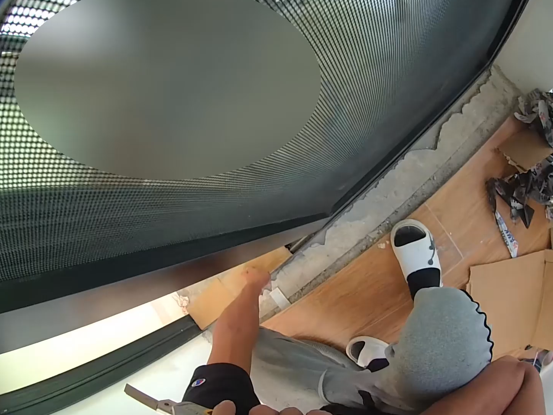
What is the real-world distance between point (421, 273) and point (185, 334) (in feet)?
3.056

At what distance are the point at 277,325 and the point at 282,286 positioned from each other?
15.4 cm

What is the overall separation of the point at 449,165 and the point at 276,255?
0.588m

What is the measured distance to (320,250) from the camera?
0.725m

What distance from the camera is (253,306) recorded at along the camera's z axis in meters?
0.506

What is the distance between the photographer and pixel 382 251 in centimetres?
59.7

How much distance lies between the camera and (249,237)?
27.0cm

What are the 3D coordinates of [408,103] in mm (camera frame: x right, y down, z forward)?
(314, -259, 462)

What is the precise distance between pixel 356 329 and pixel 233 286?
44.1 cm

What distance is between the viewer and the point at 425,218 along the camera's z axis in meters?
0.540

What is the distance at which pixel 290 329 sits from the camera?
749 millimetres

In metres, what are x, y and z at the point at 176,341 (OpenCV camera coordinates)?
(-0.428, 0.548, 0.795)

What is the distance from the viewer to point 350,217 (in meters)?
0.683

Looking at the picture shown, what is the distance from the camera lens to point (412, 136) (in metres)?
0.499

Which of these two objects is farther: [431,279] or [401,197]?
[401,197]

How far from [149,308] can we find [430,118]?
152.9 cm

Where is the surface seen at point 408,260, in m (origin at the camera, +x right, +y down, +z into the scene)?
(0.336, 0.133, 0.522)

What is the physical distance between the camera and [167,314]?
1.109 m

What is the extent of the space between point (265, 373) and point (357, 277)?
1.240 ft
